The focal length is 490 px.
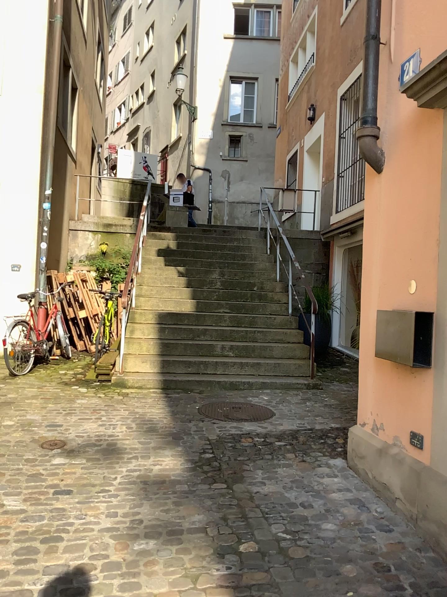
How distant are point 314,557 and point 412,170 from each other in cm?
207

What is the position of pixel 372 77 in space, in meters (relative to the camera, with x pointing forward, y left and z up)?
(3.27, -0.98, 1.45)

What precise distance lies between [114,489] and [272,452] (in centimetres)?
119

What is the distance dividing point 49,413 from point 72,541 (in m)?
2.15

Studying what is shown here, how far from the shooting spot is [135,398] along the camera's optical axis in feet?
15.8

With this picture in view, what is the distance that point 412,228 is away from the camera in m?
2.78

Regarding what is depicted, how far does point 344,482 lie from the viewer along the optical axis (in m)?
3.07

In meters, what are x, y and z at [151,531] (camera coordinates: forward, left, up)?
(2.44, 0.36, -1.16)

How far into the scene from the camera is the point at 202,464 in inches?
130

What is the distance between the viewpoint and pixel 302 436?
388 centimetres

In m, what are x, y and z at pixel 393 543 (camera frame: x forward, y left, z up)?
(2.39, -0.82, -1.19)

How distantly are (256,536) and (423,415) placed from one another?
1.06 meters

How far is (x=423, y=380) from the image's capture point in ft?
8.47

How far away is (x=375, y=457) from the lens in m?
2.97

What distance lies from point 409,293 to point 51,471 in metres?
2.42

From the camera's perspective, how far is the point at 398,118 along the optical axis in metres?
2.91

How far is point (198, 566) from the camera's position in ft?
7.13
